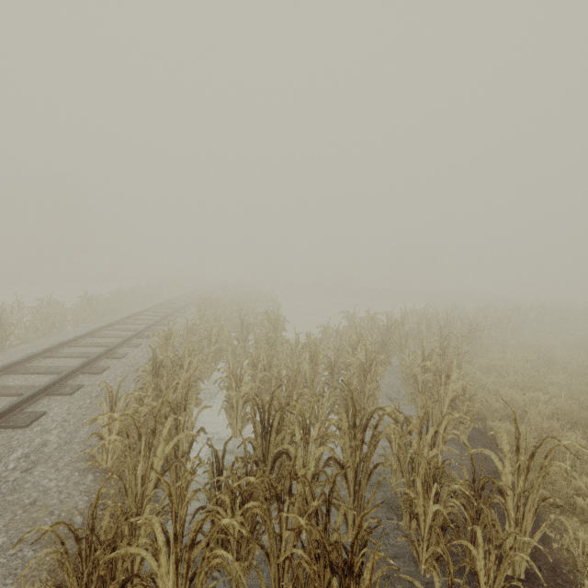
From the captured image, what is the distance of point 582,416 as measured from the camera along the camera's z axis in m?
6.32

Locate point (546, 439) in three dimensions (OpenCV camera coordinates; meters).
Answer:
(2.83, 1.63, 3.30)

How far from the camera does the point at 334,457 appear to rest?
342 centimetres

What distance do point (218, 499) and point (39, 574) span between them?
5.54 ft

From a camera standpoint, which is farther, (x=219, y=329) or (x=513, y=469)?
(x=219, y=329)

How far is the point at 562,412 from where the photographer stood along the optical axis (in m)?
7.34

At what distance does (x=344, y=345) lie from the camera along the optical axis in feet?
28.9

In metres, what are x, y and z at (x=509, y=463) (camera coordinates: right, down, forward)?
(2.52, 1.98, 3.43)

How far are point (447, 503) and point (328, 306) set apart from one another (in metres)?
30.2

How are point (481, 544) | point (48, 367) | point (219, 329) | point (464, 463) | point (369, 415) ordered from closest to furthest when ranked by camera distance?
point (481, 544)
point (369, 415)
point (464, 463)
point (48, 367)
point (219, 329)

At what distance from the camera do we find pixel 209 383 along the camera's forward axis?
8.99 meters

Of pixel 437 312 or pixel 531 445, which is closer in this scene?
pixel 531 445

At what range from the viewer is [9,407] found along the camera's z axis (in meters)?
4.89

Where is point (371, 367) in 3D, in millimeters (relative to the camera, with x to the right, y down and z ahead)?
(1711, 1630, 6480)

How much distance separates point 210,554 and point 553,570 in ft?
14.0

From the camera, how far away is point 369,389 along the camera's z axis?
6527 millimetres

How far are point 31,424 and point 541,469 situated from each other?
724 centimetres

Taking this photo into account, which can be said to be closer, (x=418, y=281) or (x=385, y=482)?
(x=385, y=482)

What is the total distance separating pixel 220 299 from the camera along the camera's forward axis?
60.3 feet

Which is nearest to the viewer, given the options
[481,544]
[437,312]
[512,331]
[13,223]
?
[481,544]

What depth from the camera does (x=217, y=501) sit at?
334 cm
